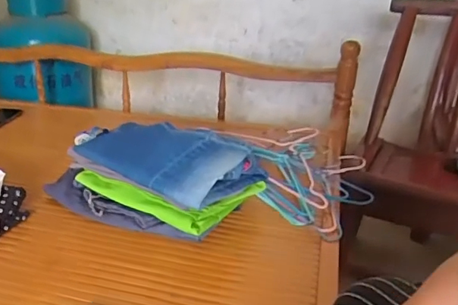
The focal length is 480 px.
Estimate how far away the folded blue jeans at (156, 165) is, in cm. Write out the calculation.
Opposite edges: (80, 133), (245, 188)
Physical size ≈ 29.5 cm
Size in pixels = sqrt((245 - 80)^2 + (188 - 133)^2) = 174 px
Depth = focal length * physical size / size in pixels = 480 * 29.5 / 174 = 81.4 cm
